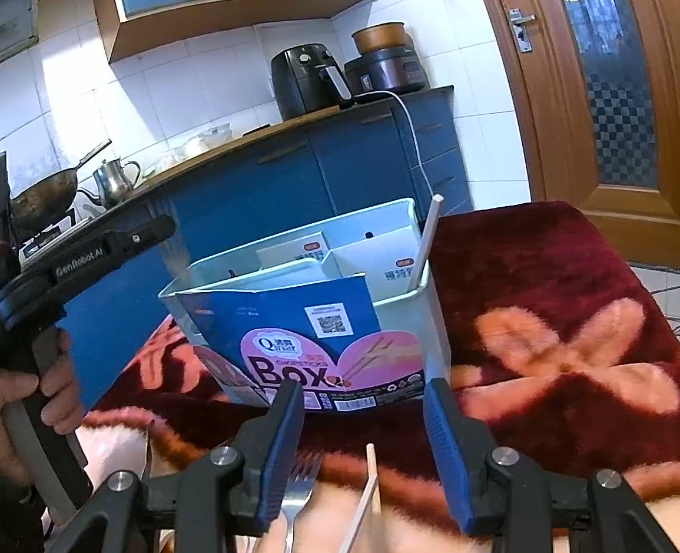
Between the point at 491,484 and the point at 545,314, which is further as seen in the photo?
the point at 545,314

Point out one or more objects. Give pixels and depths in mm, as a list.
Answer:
- steel fork [296,500]: 171 mm
- red flowered blanket [584,300]: 237 mm
- pale wooden chopstick [361,512]: 155 mm

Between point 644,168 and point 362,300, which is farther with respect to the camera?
point 644,168

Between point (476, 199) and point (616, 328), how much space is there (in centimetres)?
143.8

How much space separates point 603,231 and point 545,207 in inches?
40.69

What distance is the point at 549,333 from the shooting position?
233mm

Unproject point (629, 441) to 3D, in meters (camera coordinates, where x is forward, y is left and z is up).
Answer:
(0.128, -0.150, -0.084)

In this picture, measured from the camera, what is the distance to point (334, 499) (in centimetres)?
17.1

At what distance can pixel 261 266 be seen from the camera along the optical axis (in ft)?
0.893

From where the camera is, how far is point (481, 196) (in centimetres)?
150.0

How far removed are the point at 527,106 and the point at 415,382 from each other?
4.370 ft

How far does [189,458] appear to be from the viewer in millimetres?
228

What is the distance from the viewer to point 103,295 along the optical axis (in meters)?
0.640

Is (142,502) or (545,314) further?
(545,314)

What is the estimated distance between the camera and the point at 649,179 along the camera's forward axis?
0.907m

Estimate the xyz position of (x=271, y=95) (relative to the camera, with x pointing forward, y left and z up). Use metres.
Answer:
(1.365, 0.294, 0.762)

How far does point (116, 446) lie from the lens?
0.265 m

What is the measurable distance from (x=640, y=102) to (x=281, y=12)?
1.406 m
